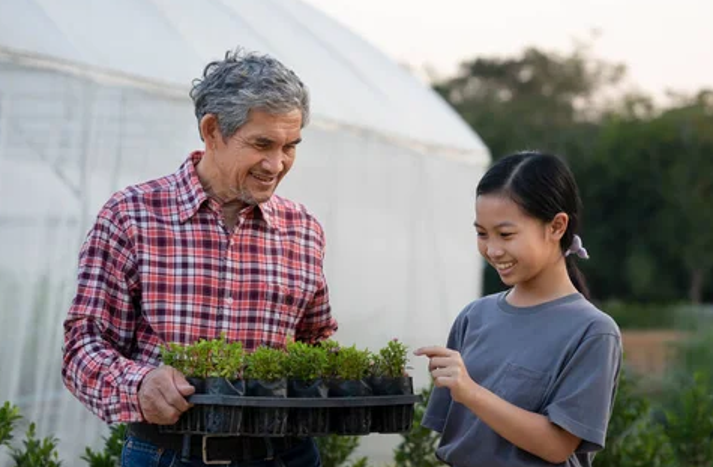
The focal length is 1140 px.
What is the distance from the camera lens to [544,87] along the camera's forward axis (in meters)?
33.6

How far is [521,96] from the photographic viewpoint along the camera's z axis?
31.8m

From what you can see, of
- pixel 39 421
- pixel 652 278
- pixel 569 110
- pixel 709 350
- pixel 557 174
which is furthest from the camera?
pixel 569 110

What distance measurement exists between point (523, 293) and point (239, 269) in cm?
62

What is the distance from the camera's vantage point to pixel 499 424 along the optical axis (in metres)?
2.22

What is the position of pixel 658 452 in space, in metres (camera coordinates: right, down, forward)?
(1.30, 0.94, 4.87)

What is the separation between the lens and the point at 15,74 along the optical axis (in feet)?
16.3

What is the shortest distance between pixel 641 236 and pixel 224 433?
23.0 m

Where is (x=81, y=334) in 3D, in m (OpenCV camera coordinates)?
(-0.57, 0.21, 2.37)

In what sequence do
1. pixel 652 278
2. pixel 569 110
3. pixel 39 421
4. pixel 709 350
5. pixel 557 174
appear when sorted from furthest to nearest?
1. pixel 569 110
2. pixel 652 278
3. pixel 709 350
4. pixel 39 421
5. pixel 557 174

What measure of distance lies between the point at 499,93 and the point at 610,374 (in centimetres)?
3108

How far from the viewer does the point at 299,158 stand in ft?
20.8

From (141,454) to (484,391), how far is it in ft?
2.39

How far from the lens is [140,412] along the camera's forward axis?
2253 millimetres

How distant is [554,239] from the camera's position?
95.2 inches

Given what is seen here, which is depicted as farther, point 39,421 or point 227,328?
point 39,421

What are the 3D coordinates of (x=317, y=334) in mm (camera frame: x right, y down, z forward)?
(-93, 241, 2731)

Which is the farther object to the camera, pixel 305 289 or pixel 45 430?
pixel 45 430

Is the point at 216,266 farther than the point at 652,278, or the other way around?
the point at 652,278

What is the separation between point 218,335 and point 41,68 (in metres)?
2.96

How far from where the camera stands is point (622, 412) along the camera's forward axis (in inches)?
191

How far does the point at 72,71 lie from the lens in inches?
202

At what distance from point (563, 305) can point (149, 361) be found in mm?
887
